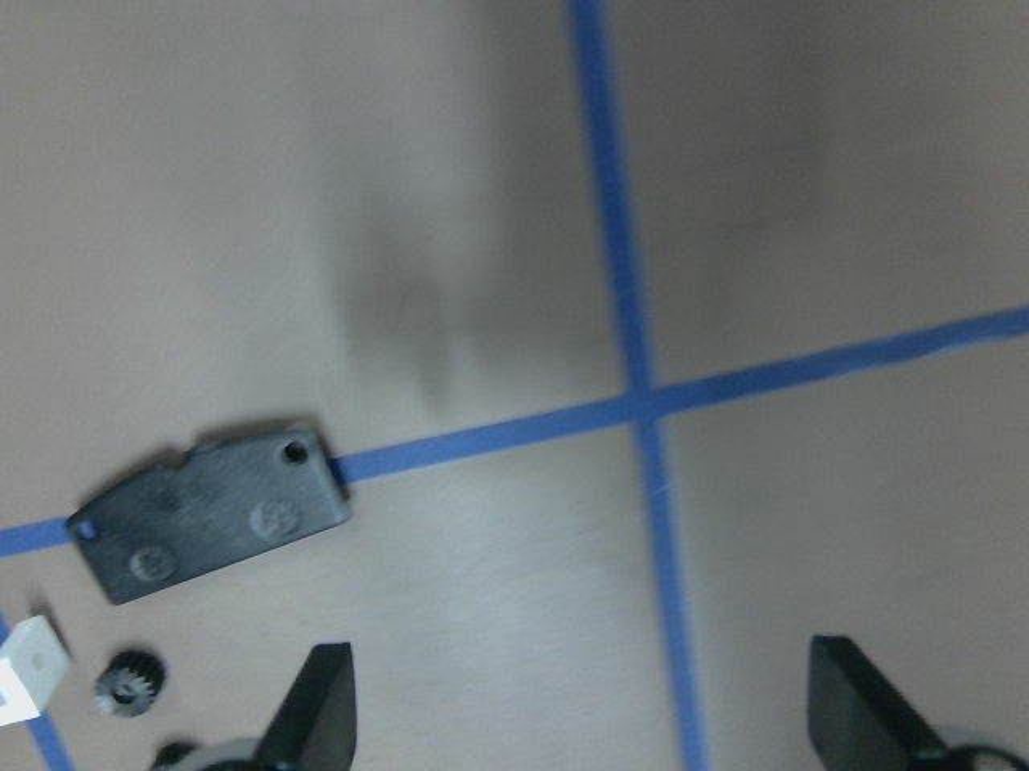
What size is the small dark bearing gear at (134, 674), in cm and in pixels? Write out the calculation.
True size ≈ 2.6 cm
Edges: (111, 713), (147, 654)
Size in pixels = √((147 − 111)² + (713 − 654)²) = 69 px
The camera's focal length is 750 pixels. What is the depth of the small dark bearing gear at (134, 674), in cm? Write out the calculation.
Depth = focal length × true size / size in pixels = 750 × 2.6 / 69 = 28.3 cm
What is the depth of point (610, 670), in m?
0.287
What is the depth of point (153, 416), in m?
0.249
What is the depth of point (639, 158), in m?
0.230
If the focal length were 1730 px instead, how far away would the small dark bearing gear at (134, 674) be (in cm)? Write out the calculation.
Depth = focal length × true size / size in pixels = 1730 × 2.6 / 69 = 65.2 cm
